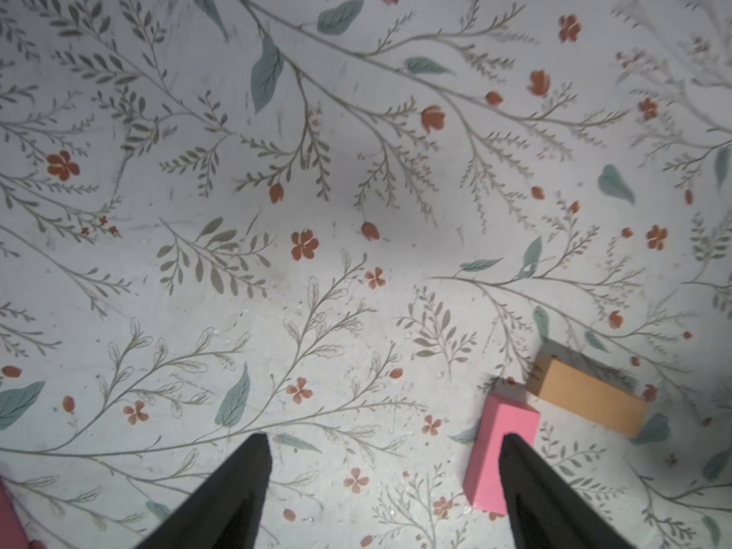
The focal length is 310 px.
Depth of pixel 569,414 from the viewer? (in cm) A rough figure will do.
About 20 centimeters

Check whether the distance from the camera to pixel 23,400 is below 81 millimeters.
No

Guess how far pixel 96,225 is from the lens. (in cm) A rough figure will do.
About 17 centimeters

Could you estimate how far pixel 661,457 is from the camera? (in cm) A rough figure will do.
About 20 centimeters

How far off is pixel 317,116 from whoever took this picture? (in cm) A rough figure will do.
About 18 centimeters

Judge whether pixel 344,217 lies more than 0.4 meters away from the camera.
No

